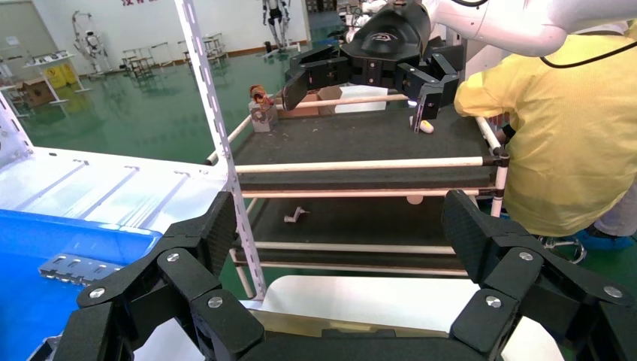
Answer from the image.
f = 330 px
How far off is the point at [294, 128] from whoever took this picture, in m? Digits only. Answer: 1.591
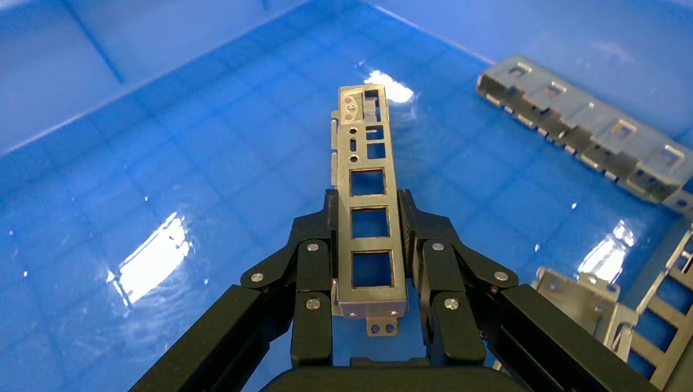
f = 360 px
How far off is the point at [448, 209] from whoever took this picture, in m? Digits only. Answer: 0.183
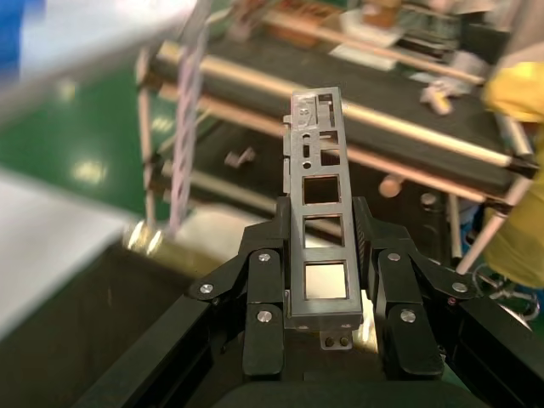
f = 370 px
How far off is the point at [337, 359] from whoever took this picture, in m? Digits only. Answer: 0.413
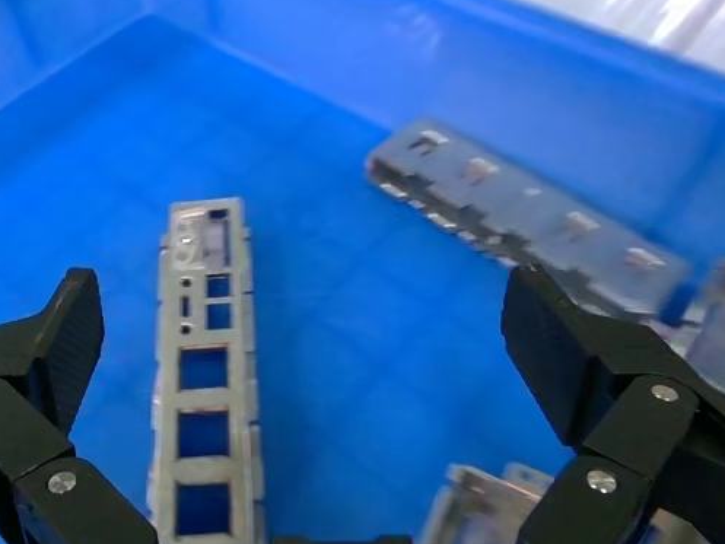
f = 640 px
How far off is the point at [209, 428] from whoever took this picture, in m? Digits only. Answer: 0.186
